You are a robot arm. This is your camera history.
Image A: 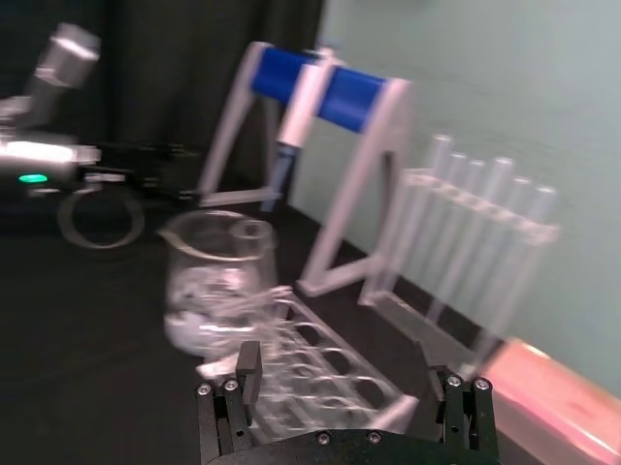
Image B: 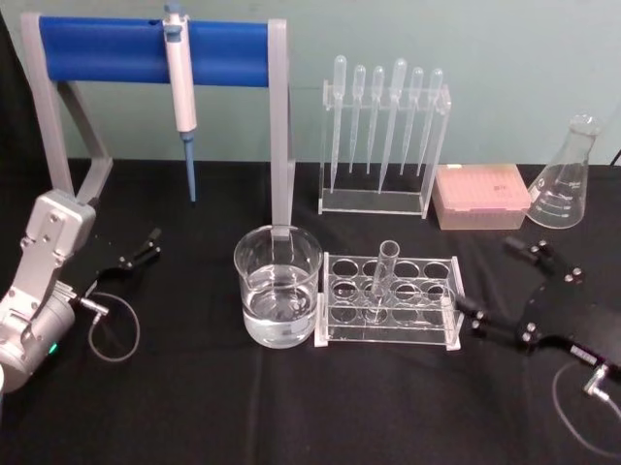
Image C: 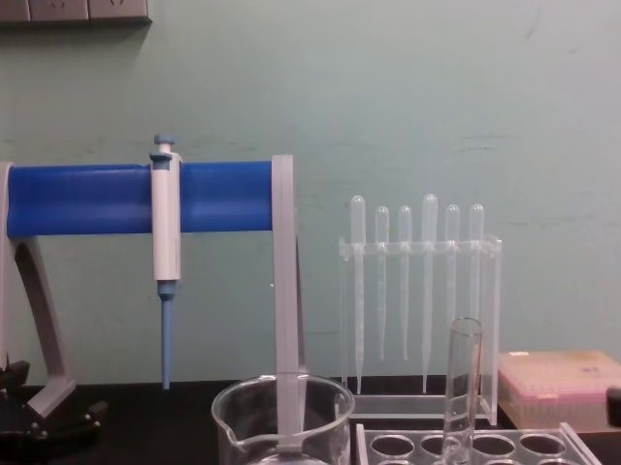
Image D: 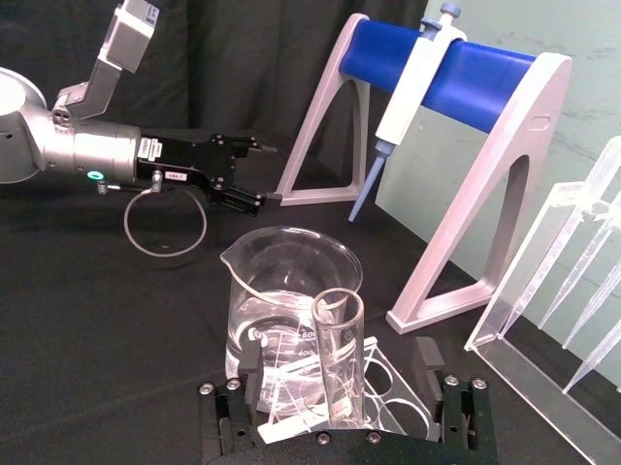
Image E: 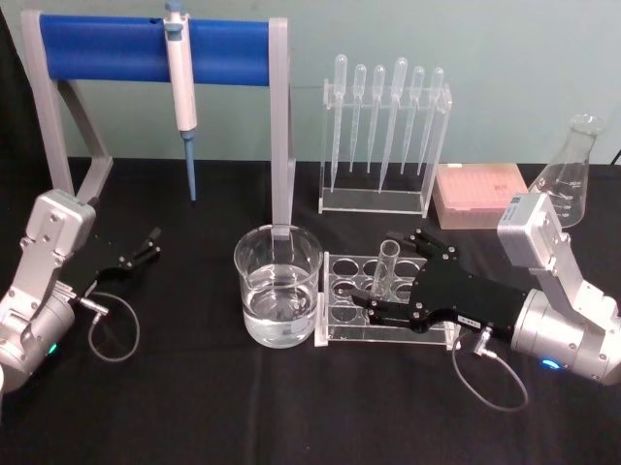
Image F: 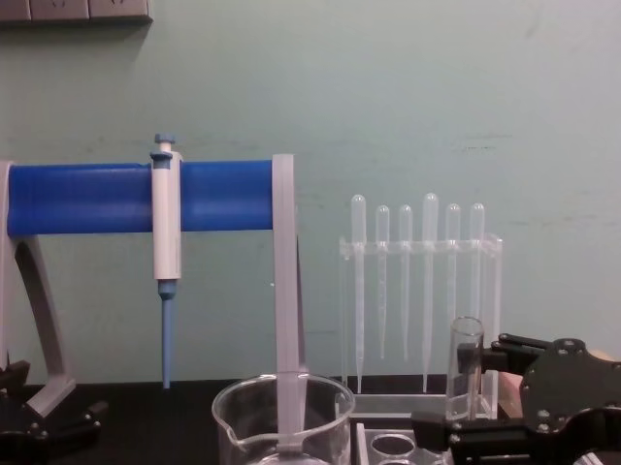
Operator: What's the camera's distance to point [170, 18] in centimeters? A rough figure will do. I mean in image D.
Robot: I'd say 68cm.
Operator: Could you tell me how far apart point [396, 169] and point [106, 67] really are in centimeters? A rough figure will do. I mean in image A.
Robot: The distance is about 65cm.
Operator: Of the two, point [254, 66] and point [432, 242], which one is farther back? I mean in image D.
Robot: Point [254, 66] is the more distant one.
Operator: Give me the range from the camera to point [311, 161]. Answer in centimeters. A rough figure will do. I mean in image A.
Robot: I'd say 110cm.
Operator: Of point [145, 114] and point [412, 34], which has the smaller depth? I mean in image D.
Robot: Point [412, 34], I think.
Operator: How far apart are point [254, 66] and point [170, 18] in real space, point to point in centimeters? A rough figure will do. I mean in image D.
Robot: About 19cm apart.
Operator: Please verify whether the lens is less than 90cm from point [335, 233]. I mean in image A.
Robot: Yes
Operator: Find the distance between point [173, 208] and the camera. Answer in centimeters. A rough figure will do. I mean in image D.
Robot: The camera is 52cm from point [173, 208].
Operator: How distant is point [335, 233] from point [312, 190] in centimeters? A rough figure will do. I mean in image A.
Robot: Around 66cm.
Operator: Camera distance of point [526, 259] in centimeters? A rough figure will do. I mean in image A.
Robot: Around 37cm.
